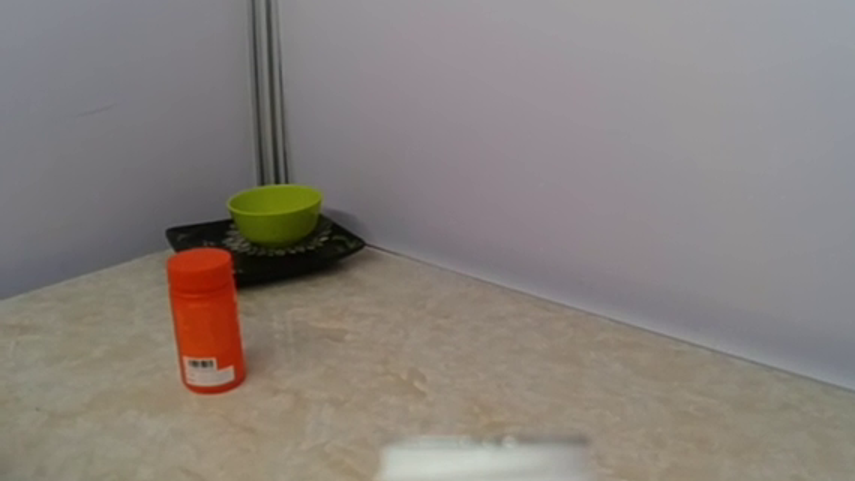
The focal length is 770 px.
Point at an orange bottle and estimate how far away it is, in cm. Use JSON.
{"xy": [198, 273], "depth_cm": 55.3}
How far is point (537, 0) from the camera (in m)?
0.743
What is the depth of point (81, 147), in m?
0.840
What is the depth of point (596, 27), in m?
0.710
